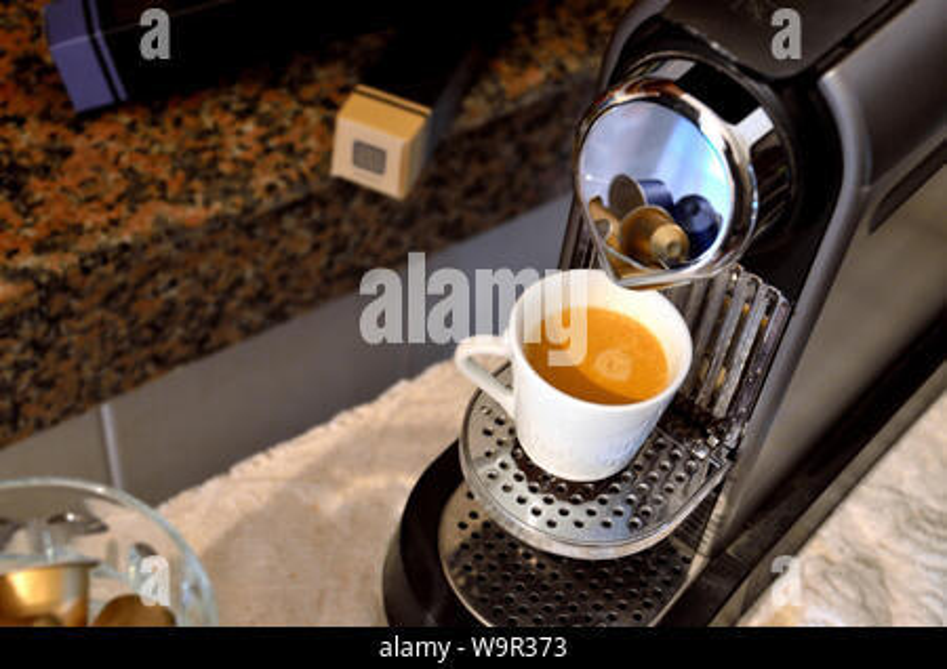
Prompt: Would you say the white espresso cup lies more than 30 in from where the camera is?
Response: no

Prompt: What's the z-distance of the metal drip tray seen at [592, 503] from the camera? Tell me briefly.
Response: Close to 24.0 in.

Prompt: Tell me how far into the scene pixel [13, 322] sits, measured from the camera. Tell me briefly.
Response: About 26.5 in from the camera.

Prompt: Pixel [9, 114]: more than 50 in from the lens or not?
Response: no

Prompt: Looking at this photo, what's the depth of pixel [708, 404]? Tell me briefly.
Response: Somewhere near 24.2 in.

Prompt: the depth at pixel [165, 453]? Tell me briefly.
Response: I'd estimate 32.7 in.

